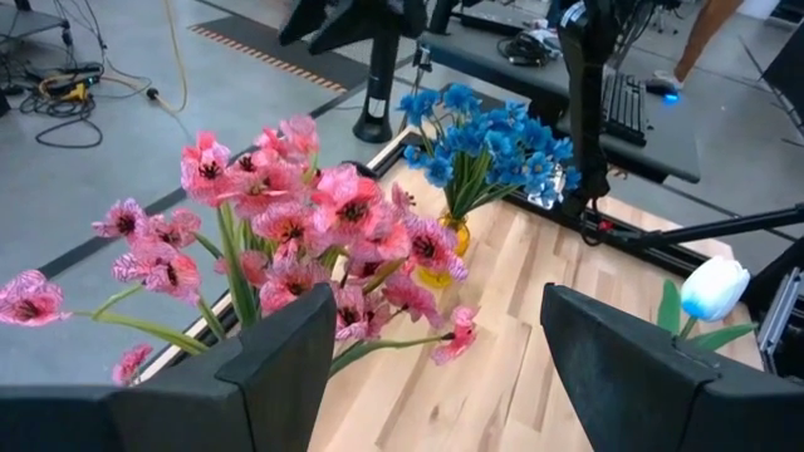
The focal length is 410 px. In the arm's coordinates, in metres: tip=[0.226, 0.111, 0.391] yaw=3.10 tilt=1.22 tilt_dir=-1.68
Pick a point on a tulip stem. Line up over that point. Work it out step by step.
Tulip stem: pixel (691, 320)
Where the gripper would land: below the image
Gap right in the image ≈ 0.227 m
Gap up in the image ≈ 0.114 m
Image right, in the arm's axes = (cos(yaw), sin(yaw)) = (cos(3.10), sin(3.10)) = (-0.999, 0.042)
Image up, in the arm's axes = (-sin(yaw), cos(yaw)) = (-0.042, -0.999)
Move = gap right × image right + gap up × image up = 0.227 × (-0.999, 0.042) + 0.114 × (-0.042, -0.999) = (-0.232, -0.104) m
Target = tip + move = (0.226, 0.111) + (-0.232, -0.104) = (-0.006, 0.007) m
Length of the move = √((-0.232)² + (-0.104)²) = 0.254 m
Already lined up (within 0.02 m)? 0.254 ≥ 0.02, so no
